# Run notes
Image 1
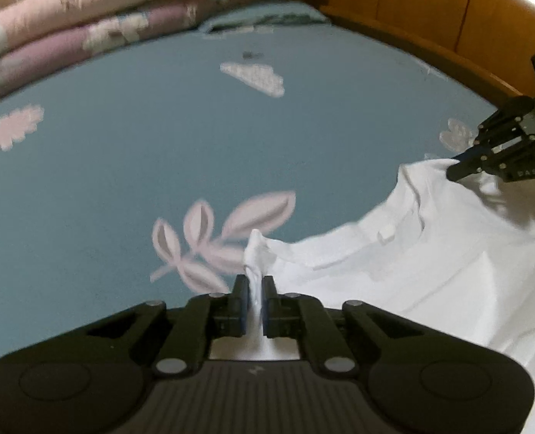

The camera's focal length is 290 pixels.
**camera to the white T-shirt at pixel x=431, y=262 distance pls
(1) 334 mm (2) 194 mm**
2

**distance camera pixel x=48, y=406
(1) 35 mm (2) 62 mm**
1

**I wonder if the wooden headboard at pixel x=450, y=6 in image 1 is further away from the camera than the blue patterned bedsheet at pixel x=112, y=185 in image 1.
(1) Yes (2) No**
1

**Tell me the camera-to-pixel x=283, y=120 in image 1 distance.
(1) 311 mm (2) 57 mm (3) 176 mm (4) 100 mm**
1

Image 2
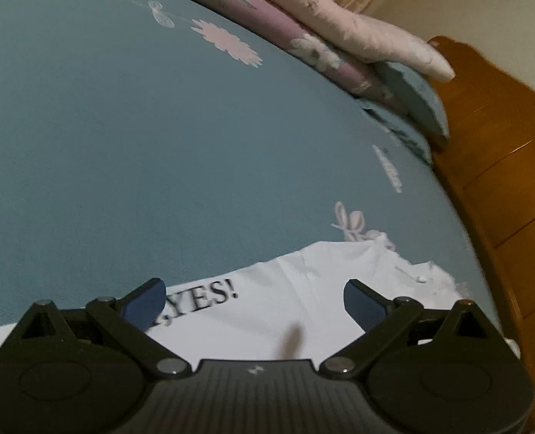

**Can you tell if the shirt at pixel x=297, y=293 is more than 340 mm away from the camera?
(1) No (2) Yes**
1

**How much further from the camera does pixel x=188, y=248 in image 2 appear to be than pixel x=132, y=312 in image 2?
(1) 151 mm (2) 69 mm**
2

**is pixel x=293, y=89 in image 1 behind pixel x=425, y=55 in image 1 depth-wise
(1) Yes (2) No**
2

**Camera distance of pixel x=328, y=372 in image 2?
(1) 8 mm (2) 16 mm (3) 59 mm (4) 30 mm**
3

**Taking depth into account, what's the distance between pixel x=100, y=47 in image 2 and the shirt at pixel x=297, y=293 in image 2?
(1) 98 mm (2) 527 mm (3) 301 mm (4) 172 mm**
3

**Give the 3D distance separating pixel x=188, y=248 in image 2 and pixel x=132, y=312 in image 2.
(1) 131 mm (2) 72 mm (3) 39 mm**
2

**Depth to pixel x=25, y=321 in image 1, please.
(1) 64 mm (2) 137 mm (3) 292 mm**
2

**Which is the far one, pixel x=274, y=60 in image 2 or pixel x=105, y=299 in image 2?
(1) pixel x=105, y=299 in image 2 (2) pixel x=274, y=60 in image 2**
2

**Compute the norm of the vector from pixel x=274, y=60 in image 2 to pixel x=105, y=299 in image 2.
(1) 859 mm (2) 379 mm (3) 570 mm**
3

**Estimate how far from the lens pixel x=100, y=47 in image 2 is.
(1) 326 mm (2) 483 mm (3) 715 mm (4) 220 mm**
4

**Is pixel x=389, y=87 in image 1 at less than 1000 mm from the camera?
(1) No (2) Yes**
2

